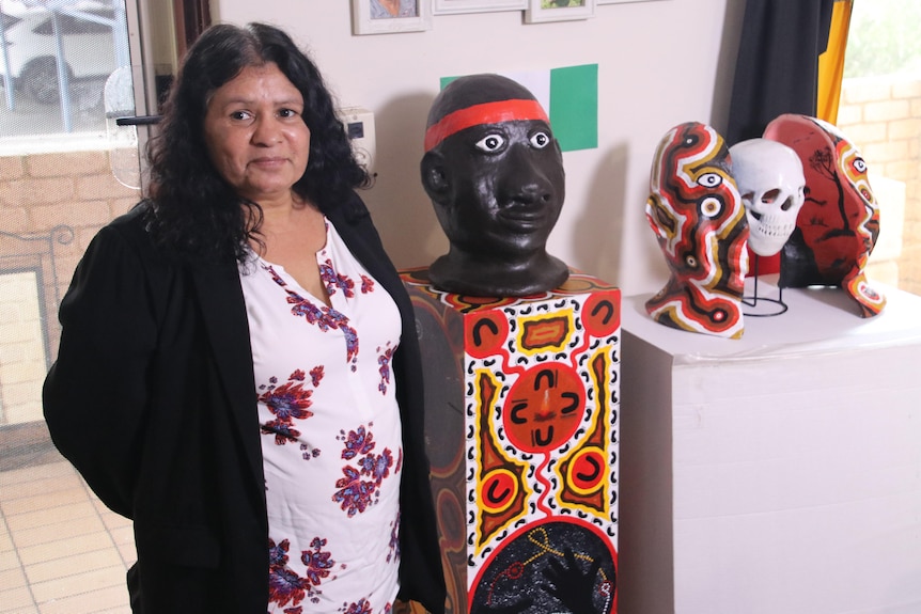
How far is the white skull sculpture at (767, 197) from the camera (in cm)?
197.6
